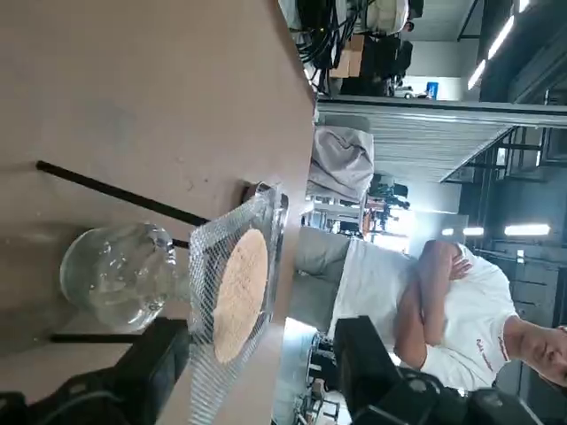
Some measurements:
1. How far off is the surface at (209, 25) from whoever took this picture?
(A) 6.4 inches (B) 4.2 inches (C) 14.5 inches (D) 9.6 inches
C
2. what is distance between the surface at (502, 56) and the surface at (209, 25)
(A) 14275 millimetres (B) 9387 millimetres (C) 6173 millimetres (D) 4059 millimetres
C
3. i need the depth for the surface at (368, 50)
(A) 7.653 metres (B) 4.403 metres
B
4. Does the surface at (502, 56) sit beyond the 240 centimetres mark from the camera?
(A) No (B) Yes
B
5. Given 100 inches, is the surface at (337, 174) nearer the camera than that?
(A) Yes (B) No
A
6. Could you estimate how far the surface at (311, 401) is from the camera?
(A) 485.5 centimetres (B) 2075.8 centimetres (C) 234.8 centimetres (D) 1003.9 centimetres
A
